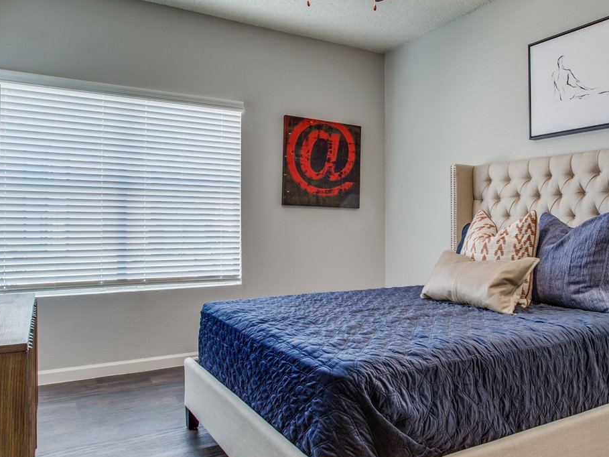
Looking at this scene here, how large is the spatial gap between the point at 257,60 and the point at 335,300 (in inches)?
92.1

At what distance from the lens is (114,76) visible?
3.69m

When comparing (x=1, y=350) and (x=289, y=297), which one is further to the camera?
(x=289, y=297)

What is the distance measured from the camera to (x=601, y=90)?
8.83ft

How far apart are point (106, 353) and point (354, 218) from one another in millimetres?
2175

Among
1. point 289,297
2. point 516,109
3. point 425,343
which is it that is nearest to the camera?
point 425,343

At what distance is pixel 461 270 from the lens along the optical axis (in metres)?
2.43

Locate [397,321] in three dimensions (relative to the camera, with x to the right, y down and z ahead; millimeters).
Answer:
(383, 375, 2048)

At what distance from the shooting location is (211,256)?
4011mm

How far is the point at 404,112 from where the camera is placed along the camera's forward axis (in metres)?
4.39

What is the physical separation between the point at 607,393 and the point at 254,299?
1.66 metres

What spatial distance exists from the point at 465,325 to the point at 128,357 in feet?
8.56

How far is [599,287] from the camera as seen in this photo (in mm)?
2161

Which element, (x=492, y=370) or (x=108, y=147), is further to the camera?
(x=108, y=147)

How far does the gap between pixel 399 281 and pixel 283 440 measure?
2.97m

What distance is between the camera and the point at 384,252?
4.64 meters

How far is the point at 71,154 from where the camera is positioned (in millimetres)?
3610

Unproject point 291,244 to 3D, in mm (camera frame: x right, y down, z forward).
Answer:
(-85, 134, 4270)

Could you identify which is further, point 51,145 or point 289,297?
point 51,145

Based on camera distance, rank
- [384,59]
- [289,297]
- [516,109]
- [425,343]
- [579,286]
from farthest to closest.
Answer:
1. [384,59]
2. [516,109]
3. [289,297]
4. [579,286]
5. [425,343]

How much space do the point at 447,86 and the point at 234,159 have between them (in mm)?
1754

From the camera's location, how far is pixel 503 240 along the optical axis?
2.57m

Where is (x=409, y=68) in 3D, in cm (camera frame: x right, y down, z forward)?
(92, -139, 432)
